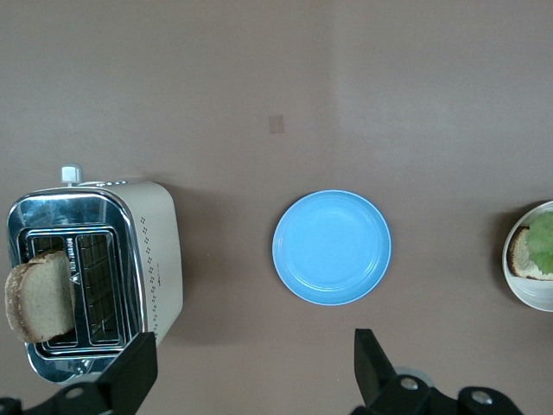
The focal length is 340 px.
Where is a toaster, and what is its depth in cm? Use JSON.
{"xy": [114, 228], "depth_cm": 39.1}
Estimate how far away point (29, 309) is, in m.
0.367
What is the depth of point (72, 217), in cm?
38.7
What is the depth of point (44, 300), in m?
0.384
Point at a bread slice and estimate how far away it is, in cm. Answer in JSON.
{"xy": [39, 285], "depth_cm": 37.8}
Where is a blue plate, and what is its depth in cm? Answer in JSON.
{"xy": [331, 241], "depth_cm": 57.4}
